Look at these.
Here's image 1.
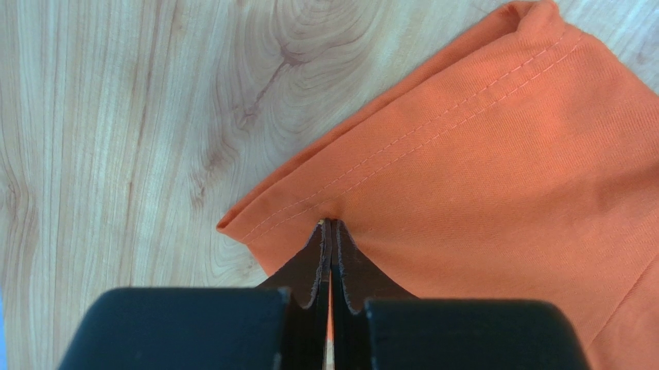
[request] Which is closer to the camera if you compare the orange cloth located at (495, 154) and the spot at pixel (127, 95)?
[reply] orange cloth located at (495, 154)
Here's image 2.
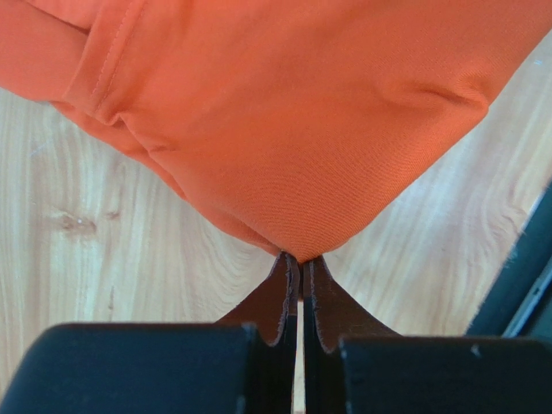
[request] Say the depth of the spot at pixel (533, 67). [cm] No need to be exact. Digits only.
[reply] 19
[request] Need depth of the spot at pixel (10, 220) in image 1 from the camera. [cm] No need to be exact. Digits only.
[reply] 21
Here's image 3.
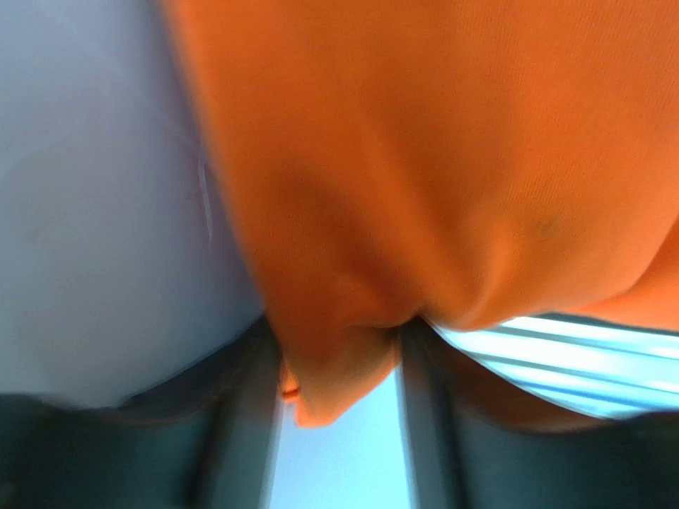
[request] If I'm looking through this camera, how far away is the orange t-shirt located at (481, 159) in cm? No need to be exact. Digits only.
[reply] 11
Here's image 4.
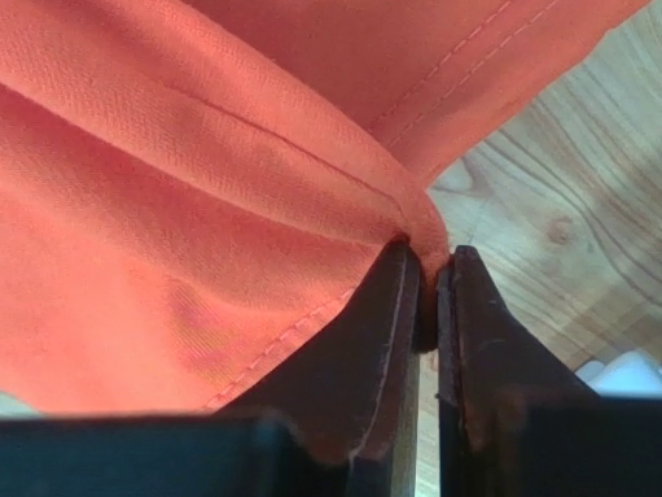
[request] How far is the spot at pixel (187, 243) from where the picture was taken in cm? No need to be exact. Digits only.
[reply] 17
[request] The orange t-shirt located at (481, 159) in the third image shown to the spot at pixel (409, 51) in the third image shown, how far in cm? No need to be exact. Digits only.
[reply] 3
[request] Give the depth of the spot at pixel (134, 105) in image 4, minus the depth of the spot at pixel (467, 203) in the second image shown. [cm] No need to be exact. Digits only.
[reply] -8
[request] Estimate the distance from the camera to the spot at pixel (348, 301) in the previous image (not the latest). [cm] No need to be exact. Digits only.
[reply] 12
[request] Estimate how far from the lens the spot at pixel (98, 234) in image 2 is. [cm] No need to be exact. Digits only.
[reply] 27
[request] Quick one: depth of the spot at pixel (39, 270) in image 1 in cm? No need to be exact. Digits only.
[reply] 22
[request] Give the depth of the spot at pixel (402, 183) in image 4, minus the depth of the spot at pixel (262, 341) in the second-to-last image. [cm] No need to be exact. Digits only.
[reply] 4
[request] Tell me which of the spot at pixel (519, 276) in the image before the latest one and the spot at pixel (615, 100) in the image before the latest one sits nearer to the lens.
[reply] spot at pixel (615, 100) in the image before the latest one
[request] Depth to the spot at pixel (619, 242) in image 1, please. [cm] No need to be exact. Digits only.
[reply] 13
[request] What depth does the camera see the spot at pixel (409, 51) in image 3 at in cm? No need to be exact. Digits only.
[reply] 9
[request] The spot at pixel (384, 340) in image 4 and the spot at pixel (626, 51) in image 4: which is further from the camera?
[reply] spot at pixel (626, 51) in image 4
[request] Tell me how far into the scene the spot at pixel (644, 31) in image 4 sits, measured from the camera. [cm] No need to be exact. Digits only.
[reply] 17
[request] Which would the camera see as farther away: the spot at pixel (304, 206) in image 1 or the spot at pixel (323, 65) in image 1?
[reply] spot at pixel (304, 206) in image 1
